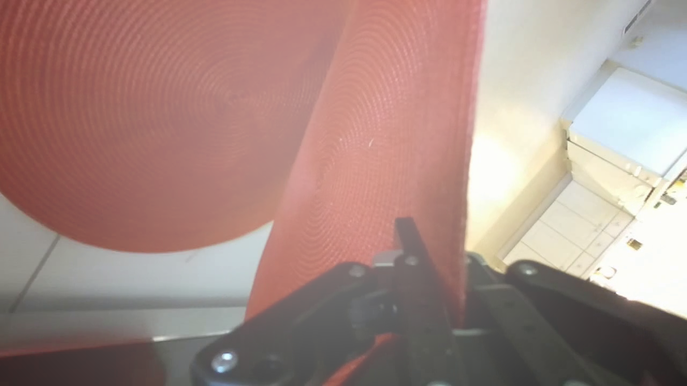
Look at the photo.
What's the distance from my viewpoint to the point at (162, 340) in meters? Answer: 0.446
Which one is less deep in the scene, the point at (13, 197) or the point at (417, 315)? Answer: point at (417, 315)
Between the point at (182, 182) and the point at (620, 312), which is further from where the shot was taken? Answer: point at (182, 182)
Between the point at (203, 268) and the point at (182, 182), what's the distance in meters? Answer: 0.142
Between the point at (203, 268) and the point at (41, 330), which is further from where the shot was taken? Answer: point at (203, 268)
